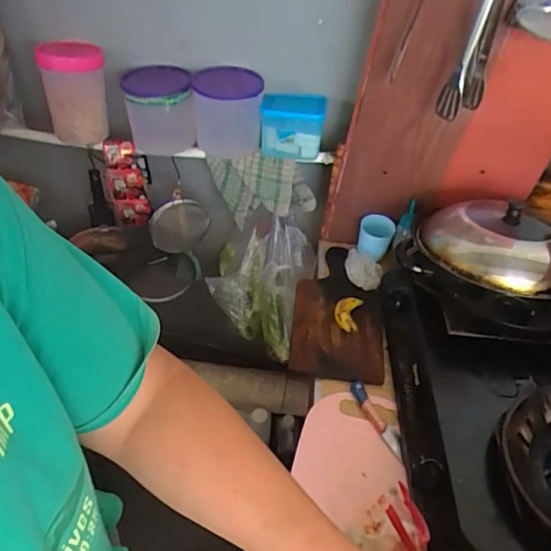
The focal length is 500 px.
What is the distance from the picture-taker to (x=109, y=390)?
0.358 metres

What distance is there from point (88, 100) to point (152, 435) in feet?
2.818

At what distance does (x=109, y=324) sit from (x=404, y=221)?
86.1 centimetres

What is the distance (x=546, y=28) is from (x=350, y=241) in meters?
0.588

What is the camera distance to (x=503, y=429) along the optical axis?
74.6 centimetres

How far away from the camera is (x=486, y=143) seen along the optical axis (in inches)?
36.99

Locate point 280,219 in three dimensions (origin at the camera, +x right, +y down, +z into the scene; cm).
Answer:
(1.1, -12.7, 114.3)

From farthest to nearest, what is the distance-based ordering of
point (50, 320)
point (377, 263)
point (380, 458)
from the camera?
point (377, 263) > point (380, 458) > point (50, 320)

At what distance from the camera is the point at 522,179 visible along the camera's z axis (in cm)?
100.7

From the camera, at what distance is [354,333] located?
0.976 meters

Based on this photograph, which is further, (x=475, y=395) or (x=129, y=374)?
(x=475, y=395)

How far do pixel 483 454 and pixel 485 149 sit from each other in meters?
0.552

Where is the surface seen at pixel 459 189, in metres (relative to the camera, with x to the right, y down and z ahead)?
(0.381, -0.178, 1.038)

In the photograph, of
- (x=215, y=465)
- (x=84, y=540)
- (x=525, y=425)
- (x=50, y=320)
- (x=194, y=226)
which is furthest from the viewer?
(x=194, y=226)

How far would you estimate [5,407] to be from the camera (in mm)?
271

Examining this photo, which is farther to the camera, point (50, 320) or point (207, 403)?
point (207, 403)

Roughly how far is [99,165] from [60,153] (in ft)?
0.325

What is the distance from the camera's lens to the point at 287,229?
115.3 cm

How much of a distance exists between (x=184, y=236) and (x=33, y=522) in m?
0.961

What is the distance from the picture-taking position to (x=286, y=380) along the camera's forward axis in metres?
1.457

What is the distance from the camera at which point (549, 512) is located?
67.8cm

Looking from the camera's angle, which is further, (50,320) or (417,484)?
(417,484)

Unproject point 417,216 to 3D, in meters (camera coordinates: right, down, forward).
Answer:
(0.310, -0.129, 1.100)
